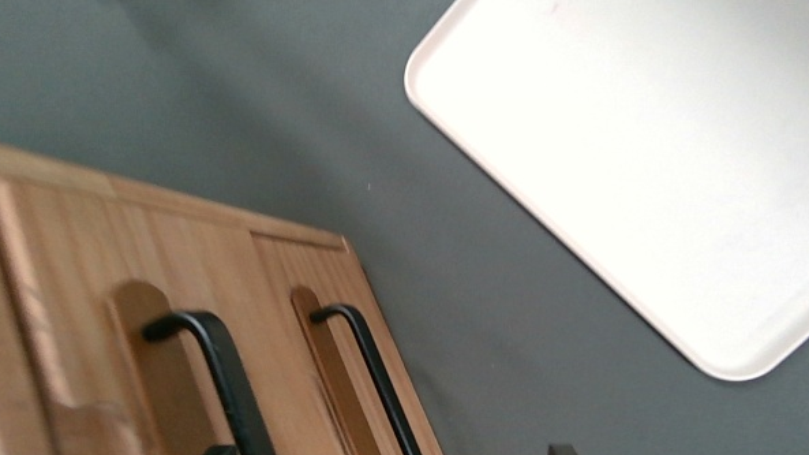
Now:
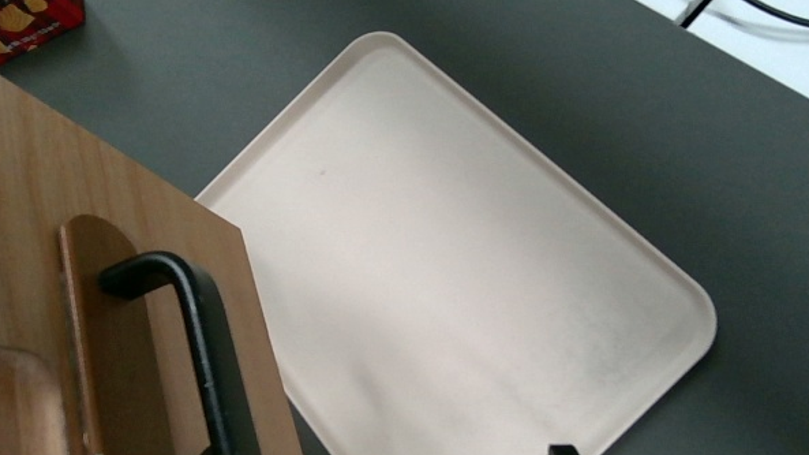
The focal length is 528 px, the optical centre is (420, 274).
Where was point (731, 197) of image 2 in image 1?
out of view
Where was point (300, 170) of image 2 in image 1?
[531, 5]
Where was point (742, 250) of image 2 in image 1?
out of view
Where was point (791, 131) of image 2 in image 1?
out of view
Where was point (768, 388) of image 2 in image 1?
out of view
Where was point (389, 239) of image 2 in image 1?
[643, 69]
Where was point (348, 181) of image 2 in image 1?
[588, 11]
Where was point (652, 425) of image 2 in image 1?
out of view
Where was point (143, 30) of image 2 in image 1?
out of view
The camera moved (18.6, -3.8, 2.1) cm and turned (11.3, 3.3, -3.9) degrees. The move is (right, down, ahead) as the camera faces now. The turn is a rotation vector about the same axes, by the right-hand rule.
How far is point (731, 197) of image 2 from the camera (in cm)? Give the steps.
In image 1: out of view, so can't triangulate
Depth ≈ 37.2 cm
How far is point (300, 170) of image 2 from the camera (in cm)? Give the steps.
In image 1: (531, 5)
Lens distortion: small
With the camera's turn undone = (531, 5) rotated by (-11.3, -3.3, 3.9) degrees = (506, 134)
Shift in x = 506 - 300 = 206 px
Pixels from centre = 506 - 420 = 86 px
Depth = (focal length · move right - pixels from centre · move ahead) / shift = (528 · 18.6 - 86 · 2.1) / 206 = (9820.8 - 180.6) / 206 = 9640.2 / 206 = 46.8 cm
